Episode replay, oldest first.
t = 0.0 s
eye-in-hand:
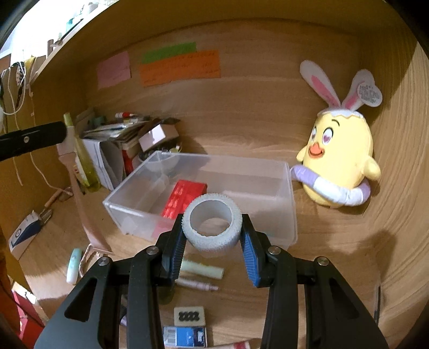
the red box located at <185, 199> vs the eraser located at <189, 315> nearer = the eraser
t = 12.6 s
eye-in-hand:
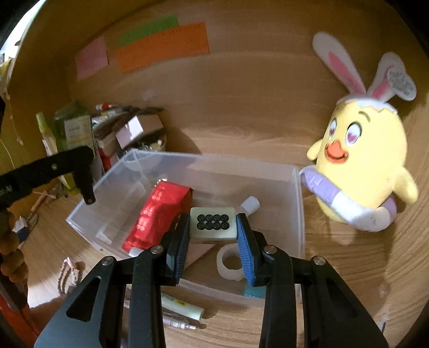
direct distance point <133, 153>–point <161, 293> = 21.6 cm
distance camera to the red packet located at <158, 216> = 21.6 cm
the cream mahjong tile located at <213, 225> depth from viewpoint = 11.2 cm
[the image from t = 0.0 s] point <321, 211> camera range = 25.4 cm
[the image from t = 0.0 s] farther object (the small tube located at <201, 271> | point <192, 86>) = point <192, 86>
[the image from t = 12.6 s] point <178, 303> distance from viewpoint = 13.1 cm
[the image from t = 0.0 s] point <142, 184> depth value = 28.6 cm
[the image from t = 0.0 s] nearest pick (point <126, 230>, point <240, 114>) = point <126, 230>
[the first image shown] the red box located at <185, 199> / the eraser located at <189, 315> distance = 19.0 cm
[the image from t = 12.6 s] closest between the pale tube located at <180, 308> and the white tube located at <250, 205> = the pale tube
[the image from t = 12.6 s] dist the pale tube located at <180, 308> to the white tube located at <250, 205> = 15.7 cm
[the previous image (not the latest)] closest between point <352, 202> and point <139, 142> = point <352, 202>
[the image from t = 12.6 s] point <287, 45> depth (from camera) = 17.3 cm
